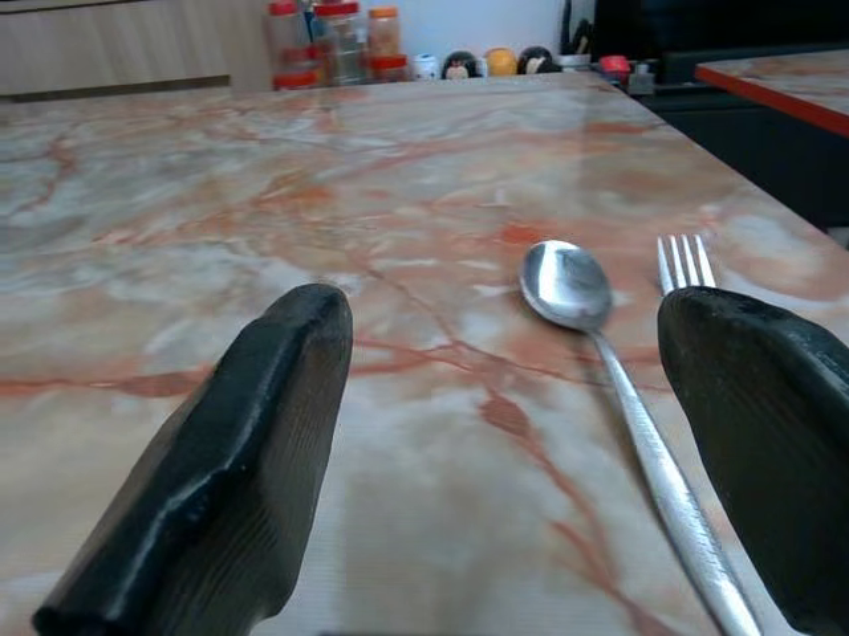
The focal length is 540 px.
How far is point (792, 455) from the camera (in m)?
0.066
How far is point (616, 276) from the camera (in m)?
0.249
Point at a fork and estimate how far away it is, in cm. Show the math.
Pixel: (699, 274)
Endpoints: (659, 266), (707, 258)
Apparent size = √((707 − 659)² + (266 − 258)²) = 49 px
Real size ≈ 2.4 cm
Depth = focal length × real size ÷ apparent size = 540 × 2.4 ÷ 49 = 26.4 cm
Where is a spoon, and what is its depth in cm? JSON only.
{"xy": [564, 281], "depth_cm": 21.8}
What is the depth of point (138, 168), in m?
0.483
